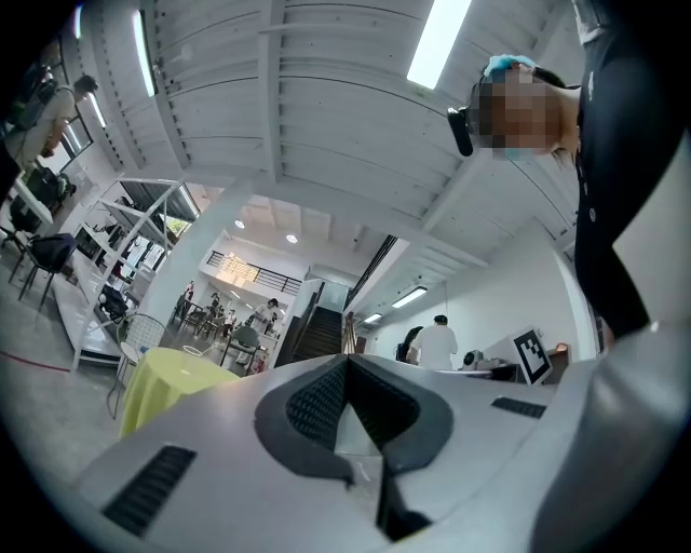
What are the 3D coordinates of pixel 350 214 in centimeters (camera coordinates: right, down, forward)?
(6.7, -76.4, 196.9)

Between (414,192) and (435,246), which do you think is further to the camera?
(435,246)

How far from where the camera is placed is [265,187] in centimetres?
187.2

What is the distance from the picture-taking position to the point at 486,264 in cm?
200.0

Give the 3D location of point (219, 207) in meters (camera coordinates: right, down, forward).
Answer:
(-1.418, -0.765, 1.506)

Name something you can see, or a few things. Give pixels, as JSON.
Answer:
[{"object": "table", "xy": [166, 381]}]

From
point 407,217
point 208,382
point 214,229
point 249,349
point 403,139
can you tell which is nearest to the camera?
point 208,382

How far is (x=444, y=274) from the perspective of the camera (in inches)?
112.06

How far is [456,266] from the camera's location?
256.0 cm

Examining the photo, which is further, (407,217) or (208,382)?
(407,217)

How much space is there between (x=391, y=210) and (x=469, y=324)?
2065mm

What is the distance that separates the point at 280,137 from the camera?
147.1 cm

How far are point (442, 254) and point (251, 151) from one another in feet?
10.451

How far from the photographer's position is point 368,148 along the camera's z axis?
56.49 inches

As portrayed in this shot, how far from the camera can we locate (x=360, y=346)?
3.060 m

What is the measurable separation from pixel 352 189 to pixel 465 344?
8.960 feet

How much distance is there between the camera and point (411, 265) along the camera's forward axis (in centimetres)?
283.9

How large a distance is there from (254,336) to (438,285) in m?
3.590
